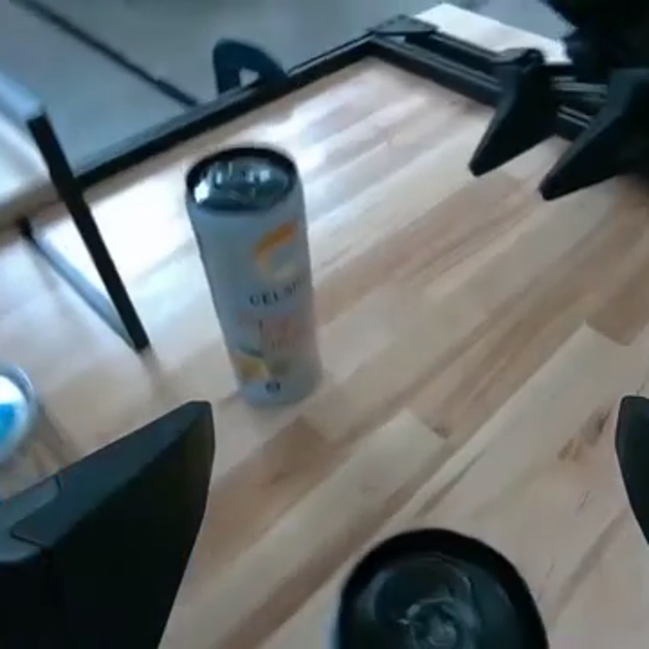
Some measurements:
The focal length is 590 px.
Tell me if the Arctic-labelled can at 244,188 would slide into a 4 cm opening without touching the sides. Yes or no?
no

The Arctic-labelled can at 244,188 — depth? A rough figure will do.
Approximately 28 cm.

